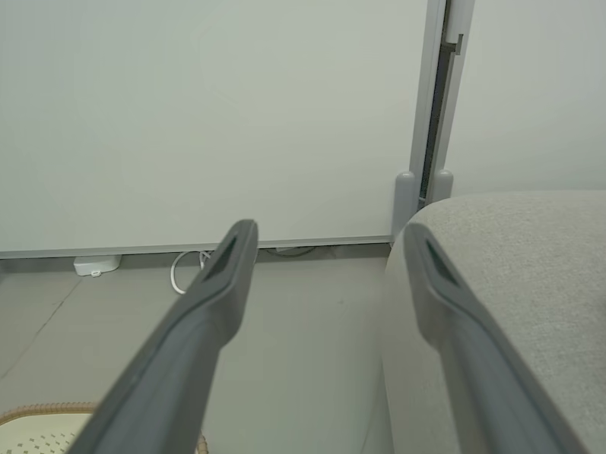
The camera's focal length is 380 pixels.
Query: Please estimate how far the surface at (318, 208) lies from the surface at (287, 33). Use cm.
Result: Estimated: 34.4 cm.
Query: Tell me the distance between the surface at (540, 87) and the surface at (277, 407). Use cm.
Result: roughly 72.2 cm
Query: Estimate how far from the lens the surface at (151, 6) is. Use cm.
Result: 58.0 cm.
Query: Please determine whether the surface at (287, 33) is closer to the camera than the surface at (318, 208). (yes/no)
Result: Yes.
